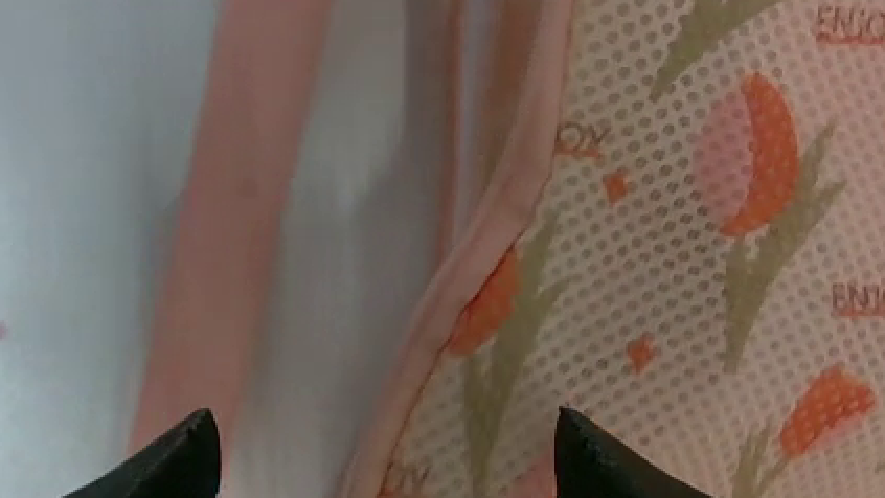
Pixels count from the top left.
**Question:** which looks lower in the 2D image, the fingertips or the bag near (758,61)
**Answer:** the fingertips

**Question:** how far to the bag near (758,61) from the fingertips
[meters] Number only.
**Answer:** 0.100

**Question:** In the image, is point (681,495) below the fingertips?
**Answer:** yes

